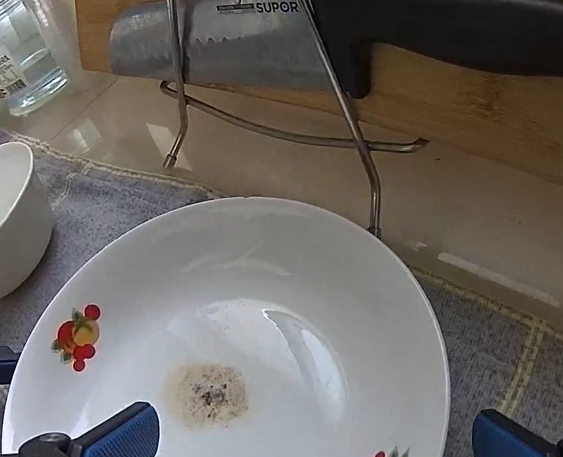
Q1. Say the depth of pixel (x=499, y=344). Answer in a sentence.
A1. I'd say 176 mm.

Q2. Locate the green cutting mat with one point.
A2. The camera can't see the green cutting mat from here.

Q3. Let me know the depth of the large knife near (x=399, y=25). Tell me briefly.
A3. Maybe 153 mm.

